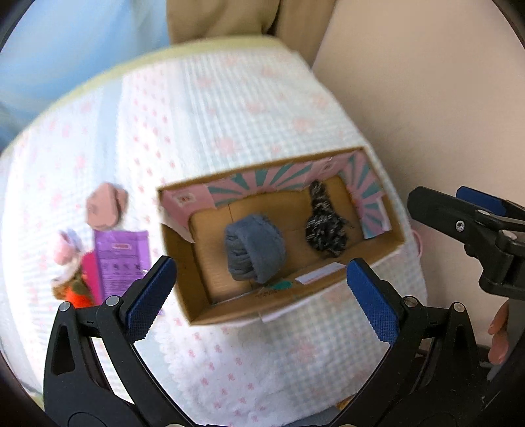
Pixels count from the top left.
the rolled grey-blue fuzzy cloth at column 254, row 251 aperture needed ... 3.0 inches
d(the knotted black patterned cloth at column 324, row 225, the purple packet at column 120, row 259) ... 12.9 inches
camera-to-open cardboard box distance ... 12.8 inches
